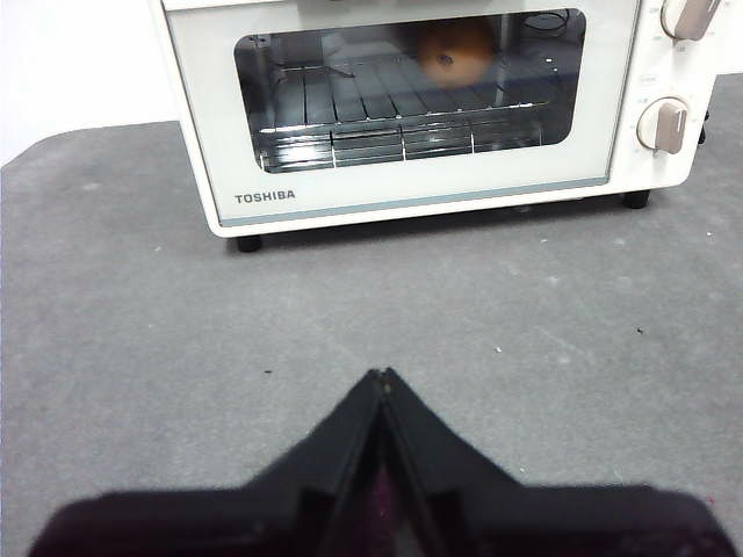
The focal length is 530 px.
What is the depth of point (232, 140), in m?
0.354
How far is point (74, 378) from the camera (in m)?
0.311
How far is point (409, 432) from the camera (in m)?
0.095
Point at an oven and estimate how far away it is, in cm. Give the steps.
Pixel: (574, 127)
Endpoints: (181, 118), (704, 118)
Apparent size = 704 − 181 = 523 px
Physical size ≈ 36.0 cm
Distance = focal length × physical size ÷ apparent size = 530 × 36.0 ÷ 523 = 36.5 cm
